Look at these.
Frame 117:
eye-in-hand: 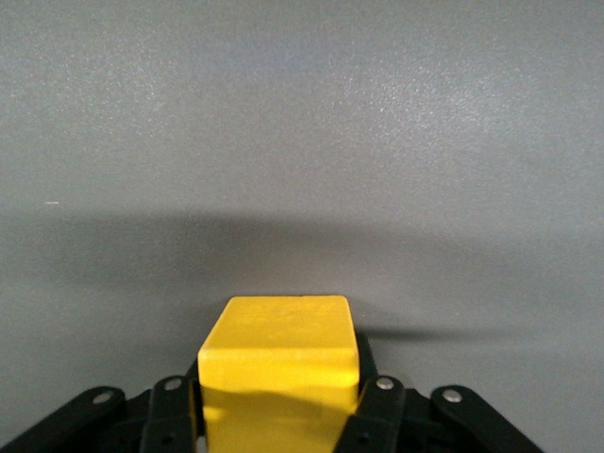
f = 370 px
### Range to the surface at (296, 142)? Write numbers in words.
fifteen centimetres

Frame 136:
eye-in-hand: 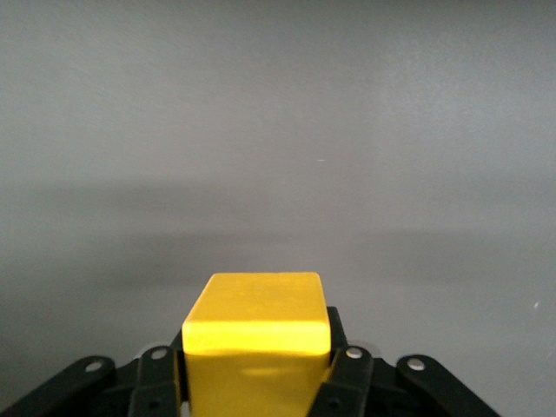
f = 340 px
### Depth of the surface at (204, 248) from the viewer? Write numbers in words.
thirty-six centimetres

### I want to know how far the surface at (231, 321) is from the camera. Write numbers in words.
eleven centimetres

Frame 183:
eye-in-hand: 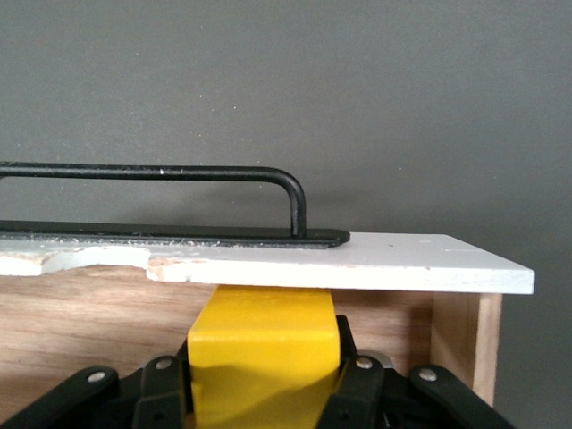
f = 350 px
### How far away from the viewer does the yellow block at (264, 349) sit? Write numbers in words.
eleven centimetres

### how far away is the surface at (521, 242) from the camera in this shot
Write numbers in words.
thirty centimetres

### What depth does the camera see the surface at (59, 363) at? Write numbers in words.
twenty centimetres

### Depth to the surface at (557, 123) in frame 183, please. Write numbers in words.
twenty-nine centimetres

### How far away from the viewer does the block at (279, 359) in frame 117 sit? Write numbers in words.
ten centimetres

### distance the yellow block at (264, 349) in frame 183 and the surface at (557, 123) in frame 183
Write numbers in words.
thirty-two centimetres

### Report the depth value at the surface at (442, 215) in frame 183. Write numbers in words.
thirty centimetres

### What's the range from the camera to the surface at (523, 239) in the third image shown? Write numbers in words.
thirty centimetres

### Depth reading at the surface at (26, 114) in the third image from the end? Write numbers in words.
fifteen centimetres

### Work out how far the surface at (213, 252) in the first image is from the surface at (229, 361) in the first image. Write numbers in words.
six centimetres

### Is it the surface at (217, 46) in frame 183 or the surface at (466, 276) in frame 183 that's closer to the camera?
the surface at (466, 276) in frame 183

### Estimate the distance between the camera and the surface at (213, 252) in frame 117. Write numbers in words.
fifteen centimetres

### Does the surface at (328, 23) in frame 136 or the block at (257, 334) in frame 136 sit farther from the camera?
the surface at (328, 23) in frame 136

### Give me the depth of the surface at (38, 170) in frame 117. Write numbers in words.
fifteen centimetres

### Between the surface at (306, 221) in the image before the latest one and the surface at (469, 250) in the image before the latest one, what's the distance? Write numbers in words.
eighteen centimetres

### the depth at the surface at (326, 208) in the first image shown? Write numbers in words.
fifteen centimetres

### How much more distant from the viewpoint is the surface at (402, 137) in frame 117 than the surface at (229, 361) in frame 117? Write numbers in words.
four centimetres

